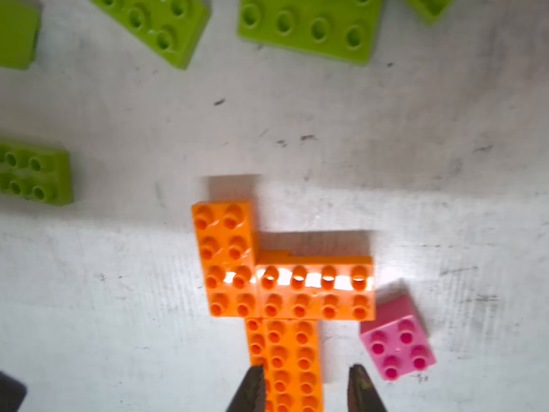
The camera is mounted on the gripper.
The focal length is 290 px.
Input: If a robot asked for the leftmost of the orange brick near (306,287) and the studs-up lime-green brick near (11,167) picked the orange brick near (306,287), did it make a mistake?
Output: Yes
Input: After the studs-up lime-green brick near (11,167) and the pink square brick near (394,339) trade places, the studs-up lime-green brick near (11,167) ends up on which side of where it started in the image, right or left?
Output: Right
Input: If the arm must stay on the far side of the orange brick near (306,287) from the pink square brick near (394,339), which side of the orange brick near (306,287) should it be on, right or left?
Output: Left
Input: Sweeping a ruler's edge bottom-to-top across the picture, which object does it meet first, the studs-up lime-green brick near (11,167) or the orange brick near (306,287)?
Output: The orange brick
